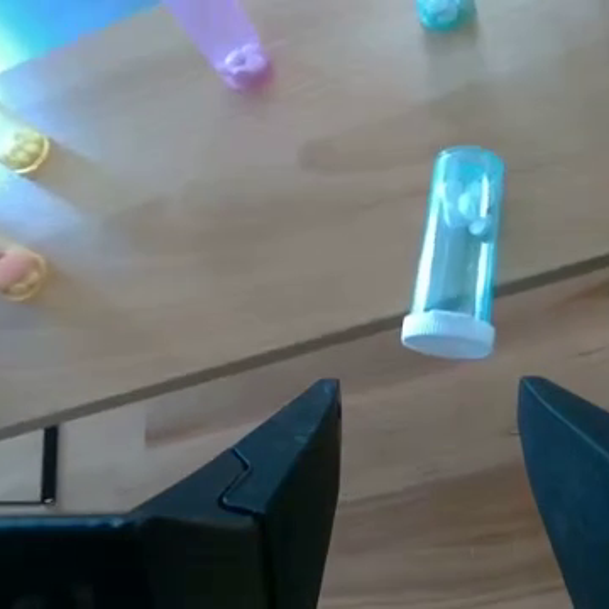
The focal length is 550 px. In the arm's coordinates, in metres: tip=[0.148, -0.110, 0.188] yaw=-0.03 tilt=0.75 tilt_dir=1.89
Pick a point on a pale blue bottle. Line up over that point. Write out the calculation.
Pale blue bottle: pixel (449, 330)
Spot straight below the gripper: (482, 429)
Error right in the image ≈ -0.006 m
Error up in the image ≈ 0.026 m
Image right, in the arm's axes = (cos(yaw), sin(yaw)) = (cos(-0.03), sin(-0.03)) = (1.000, -0.030)
Image up, in the arm's axes = (-sin(yaw), cos(yaw)) = (0.030, 1.000)
Move = error right × image right + error up × image up = -0.006 × (1.000, -0.030) + 0.026 × (0.030, 1.000) = (-0.005, 0.026) m
Target = tip + move = (0.148, -0.110) + (-0.005, 0.026) = (0.143, -0.084) m
Length of the move = √((-0.005)² + 0.026²) = 0.026 m
Lined up to begin with (within 0.02 m)? 0.026 ≥ 0.02, so no
